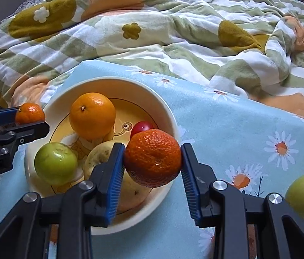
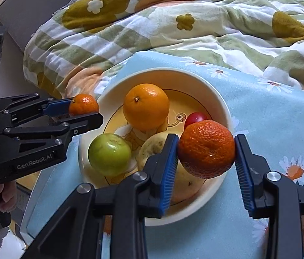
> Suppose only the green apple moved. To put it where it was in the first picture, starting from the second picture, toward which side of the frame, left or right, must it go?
left
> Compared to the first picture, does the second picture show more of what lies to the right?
no
